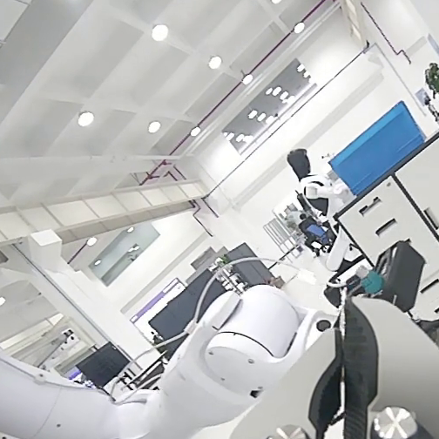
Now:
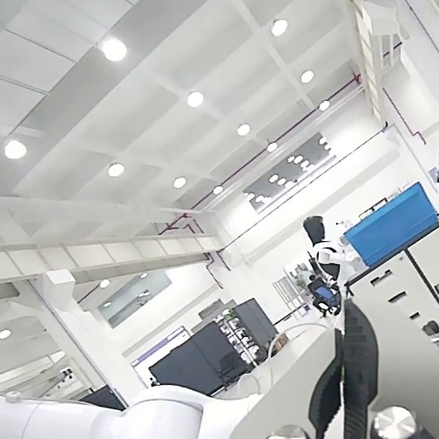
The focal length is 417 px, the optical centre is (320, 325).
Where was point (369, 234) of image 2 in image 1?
[355, 162]
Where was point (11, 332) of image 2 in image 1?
[6, 299]
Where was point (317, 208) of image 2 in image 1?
[301, 142]
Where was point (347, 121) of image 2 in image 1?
[325, 44]
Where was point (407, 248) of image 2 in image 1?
[394, 173]
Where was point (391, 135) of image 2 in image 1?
[373, 56]
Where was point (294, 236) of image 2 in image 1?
[280, 175]
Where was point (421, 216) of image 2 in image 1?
[407, 138]
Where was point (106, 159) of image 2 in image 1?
[74, 108]
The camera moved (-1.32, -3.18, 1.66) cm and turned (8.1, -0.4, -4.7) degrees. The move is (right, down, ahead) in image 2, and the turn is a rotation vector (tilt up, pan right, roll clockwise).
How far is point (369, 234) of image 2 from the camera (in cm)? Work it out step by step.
Same point in image 1: (355, 162)
Lens distortion: small
Without the rotation = (355, 162) rotated by (-8.1, 0.4, 4.7) degrees = (367, 230)
Shift in y = 230 - 234 = -4 px, too small to triangulate
Depth by eye ≈ 238.5 cm
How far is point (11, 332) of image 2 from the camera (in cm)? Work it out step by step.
Same point in image 1: (6, 299)
Lens distortion: too large to triangulate
Depth by eye ≈ 551.4 cm
